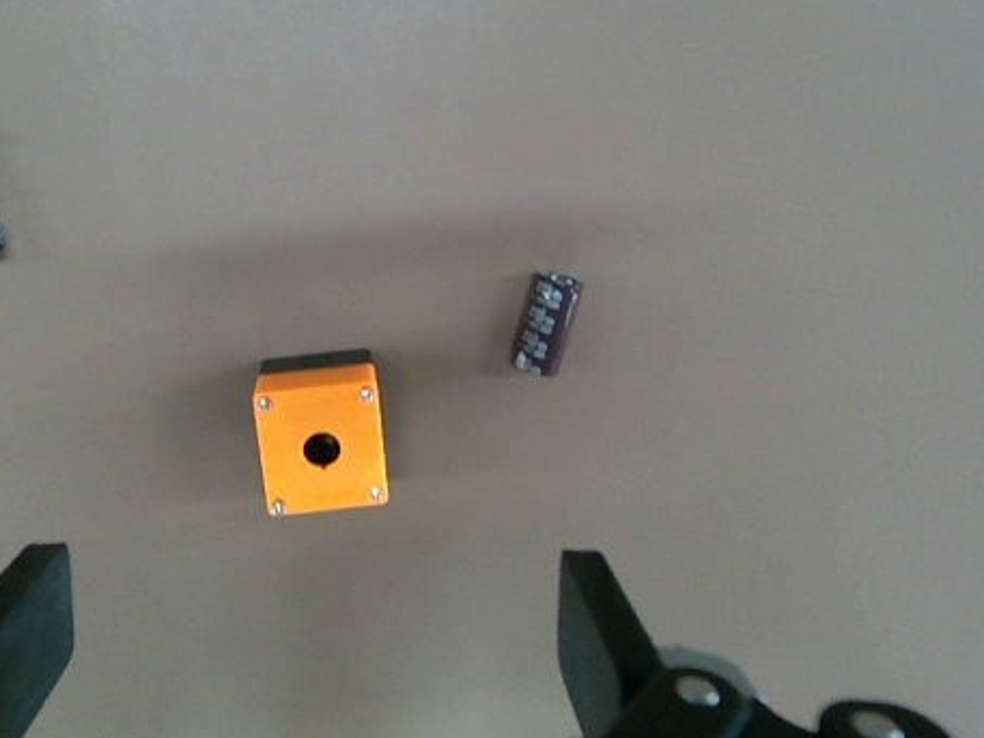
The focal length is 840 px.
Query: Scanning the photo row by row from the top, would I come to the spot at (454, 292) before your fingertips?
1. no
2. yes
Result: 2
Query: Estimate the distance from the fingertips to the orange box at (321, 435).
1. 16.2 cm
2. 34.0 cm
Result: 2
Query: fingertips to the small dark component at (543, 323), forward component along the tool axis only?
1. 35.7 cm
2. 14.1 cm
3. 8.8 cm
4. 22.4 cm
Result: 1
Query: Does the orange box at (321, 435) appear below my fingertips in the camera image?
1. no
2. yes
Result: 1
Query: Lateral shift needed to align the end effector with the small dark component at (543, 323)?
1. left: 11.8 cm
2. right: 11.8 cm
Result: 2
